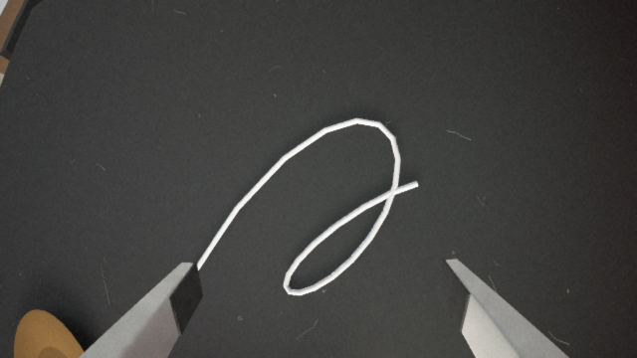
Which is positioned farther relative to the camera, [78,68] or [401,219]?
[78,68]

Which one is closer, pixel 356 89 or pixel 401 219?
pixel 401 219

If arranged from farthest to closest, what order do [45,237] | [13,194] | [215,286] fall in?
1. [13,194]
2. [45,237]
3. [215,286]

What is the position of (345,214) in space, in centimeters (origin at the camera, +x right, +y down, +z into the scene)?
(2.2, 2.8, 26.0)

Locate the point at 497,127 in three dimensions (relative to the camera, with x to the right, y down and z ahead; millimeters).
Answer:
(152, -44, 250)

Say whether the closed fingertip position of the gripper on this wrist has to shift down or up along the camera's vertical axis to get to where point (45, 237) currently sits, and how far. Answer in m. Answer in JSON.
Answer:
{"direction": "down", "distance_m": 0.038}

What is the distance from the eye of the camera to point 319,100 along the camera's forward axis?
28.7 centimetres

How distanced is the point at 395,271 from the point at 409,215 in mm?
46

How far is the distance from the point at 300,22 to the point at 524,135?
242 millimetres

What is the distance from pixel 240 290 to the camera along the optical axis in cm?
26.3

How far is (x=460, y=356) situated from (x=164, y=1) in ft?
1.717

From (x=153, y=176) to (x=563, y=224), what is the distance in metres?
0.384

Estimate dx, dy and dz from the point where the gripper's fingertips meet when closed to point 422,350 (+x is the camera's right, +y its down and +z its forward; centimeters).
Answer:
(8.0, 9.4, 10.2)

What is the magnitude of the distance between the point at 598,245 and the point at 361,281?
0.699ft

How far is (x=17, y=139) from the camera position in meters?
0.393

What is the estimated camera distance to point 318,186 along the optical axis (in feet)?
0.885

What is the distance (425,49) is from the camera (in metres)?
0.279

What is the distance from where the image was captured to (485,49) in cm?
26.7

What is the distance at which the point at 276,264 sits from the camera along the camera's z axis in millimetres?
262

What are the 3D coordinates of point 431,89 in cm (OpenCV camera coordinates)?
(9.9, -7.8, 26.9)

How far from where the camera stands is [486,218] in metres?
0.236

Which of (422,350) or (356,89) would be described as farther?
(356,89)

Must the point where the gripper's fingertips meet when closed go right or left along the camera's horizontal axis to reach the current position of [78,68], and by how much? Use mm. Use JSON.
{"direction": "left", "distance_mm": 364}

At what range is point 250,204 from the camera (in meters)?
0.278

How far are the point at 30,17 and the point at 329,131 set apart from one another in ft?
2.668

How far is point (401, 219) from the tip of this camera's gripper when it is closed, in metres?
0.144

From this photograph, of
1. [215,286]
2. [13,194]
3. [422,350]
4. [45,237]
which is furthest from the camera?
[13,194]
